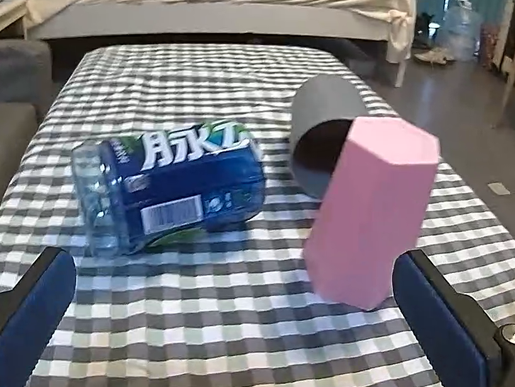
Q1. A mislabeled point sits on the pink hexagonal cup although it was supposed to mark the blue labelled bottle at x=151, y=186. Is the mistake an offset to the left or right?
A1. right

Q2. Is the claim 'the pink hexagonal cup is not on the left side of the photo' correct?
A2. yes

